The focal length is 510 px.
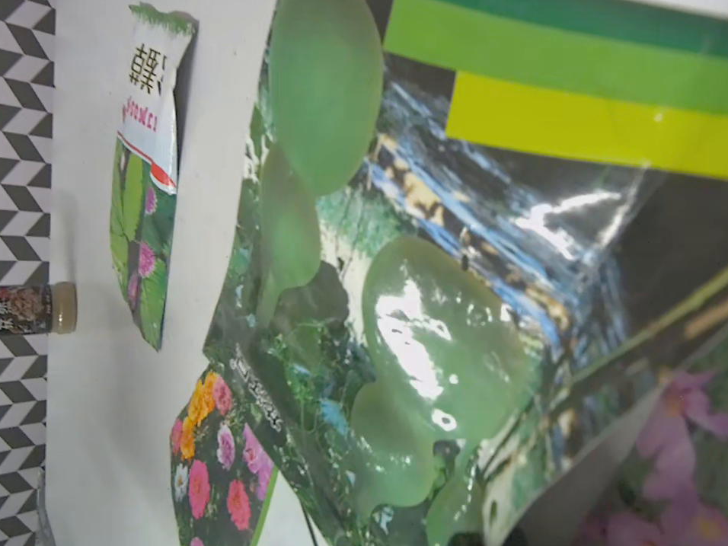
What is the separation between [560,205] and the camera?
0.069m

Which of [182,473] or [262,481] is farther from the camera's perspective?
[182,473]

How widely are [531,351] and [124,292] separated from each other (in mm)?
295

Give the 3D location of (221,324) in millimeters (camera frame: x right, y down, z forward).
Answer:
(-46, 16, 183)

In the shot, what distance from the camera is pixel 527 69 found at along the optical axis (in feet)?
0.229

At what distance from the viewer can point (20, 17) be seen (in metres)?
0.585

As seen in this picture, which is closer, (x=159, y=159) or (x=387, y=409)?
(x=387, y=409)

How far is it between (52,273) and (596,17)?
678 mm

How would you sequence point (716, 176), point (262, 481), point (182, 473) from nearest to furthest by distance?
point (716, 176) < point (262, 481) < point (182, 473)

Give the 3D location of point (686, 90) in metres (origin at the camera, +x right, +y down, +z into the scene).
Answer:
(0.039, -0.021, 0.057)

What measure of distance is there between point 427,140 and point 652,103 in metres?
0.037

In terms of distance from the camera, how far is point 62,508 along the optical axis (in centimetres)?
50.9

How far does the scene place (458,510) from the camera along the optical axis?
0.307 ft

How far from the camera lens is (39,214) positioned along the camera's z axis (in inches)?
25.14

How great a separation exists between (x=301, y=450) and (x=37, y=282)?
2.039 feet

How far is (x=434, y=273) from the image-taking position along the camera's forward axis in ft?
0.306

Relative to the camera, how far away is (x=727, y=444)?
0.064 meters

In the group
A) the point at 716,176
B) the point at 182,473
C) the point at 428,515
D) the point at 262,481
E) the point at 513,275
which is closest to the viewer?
the point at 716,176

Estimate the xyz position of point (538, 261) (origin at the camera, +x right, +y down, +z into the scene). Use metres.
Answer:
(0.027, -0.002, 0.075)

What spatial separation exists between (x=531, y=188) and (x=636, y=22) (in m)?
0.024

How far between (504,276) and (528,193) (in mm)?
15

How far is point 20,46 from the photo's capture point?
0.592 meters

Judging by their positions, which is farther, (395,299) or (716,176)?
(395,299)
